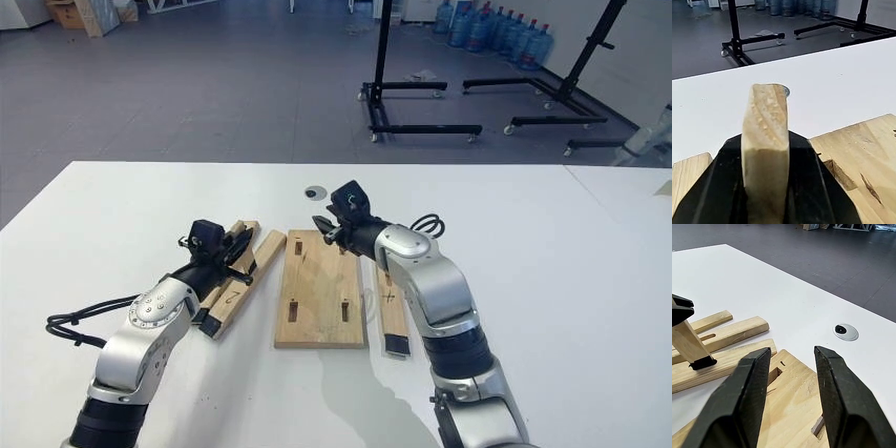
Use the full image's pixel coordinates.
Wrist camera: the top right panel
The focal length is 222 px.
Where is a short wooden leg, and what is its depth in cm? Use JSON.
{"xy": [766, 124], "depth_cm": 6.8}
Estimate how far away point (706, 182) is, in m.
0.063
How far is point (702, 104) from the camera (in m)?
0.345
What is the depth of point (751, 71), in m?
0.441
